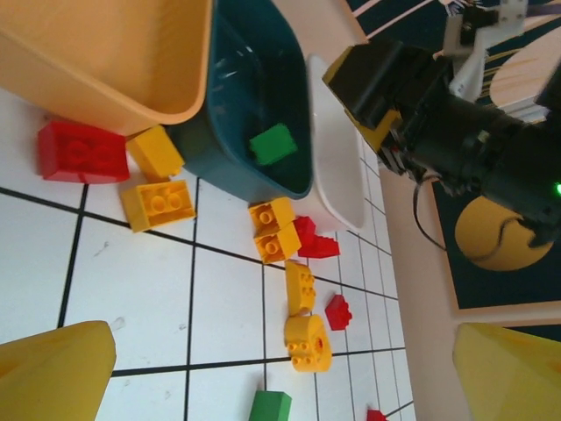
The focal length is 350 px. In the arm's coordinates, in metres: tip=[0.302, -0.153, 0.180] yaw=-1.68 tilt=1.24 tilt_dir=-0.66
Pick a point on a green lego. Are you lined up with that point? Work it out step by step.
Green lego: at (272, 405)
Going straight down, the gripper lands at: (8, 362)
Gap right in the image ≈ 0.204 m
Gap up in the image ≈ -0.025 m
Image right, in the arm's axes = (cos(yaw), sin(yaw)) = (cos(-1.68), sin(-1.68)) = (-0.109, -0.994)
Image up, in the arm's axes = (-sin(yaw), cos(yaw)) = (0.994, -0.109)
Move = gap right × image right + gap up × image up = 0.204 × (-0.109, -0.994) + (-0.025) × (0.994, -0.109) = (-0.047, -0.200) m
New position = tip + move = (0.302, -0.153) + (-0.047, -0.200) = (0.255, -0.353) m
Distance to move = √((-0.047)² + (-0.200)²) = 0.205 m
Lined up (within 0.02 m)? 0.205 ≥ 0.02, so no
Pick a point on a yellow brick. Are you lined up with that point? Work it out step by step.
Yellow brick: at (159, 160)
Going straight down, the gripper lands at: (8, 362)
Gap right in the image ≈ 0.051 m
Gap up in the image ≈ 0.150 m
Image right, in the arm's axes = (cos(yaw), sin(yaw)) = (cos(-1.68), sin(-1.68)) = (-0.109, -0.994)
Image up, in the arm's axes = (-sin(yaw), cos(yaw)) = (0.994, -0.109)
Move = gap right × image right + gap up × image up = 0.051 × (-0.109, -0.994) + 0.150 × (0.994, -0.109) = (0.144, -0.067) m
New position = tip + move = (0.302, -0.153) + (0.144, -0.067) = (0.446, -0.220) m
Distance to move = √(0.144² + (-0.067)²) = 0.159 m
Lined up (within 0.02 m)? 0.159 ≥ 0.02, so no
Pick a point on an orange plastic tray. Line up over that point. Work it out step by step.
Orange plastic tray: at (117, 66)
Going straight down, the gripper lands at: (8, 362)
Gap right in the image ≈ 0.004 m
Gap up in the image ≈ 0.219 m
Image right, in the arm's axes = (cos(yaw), sin(yaw)) = (cos(-1.68), sin(-1.68)) = (-0.109, -0.994)
Image up, in the arm's axes = (-sin(yaw), cos(yaw)) = (0.994, -0.109)
Move = gap right × image right + gap up × image up = 0.004 × (-0.109, -0.994) + 0.219 × (0.994, -0.109) = (0.217, -0.028) m
New position = tip + move = (0.302, -0.153) + (0.217, -0.028) = (0.519, -0.181) m
Distance to move = √(0.217² + (-0.028)²) = 0.219 m
Lined up before moving (within 0.02 m)? 0.219 ≥ 0.02, so no
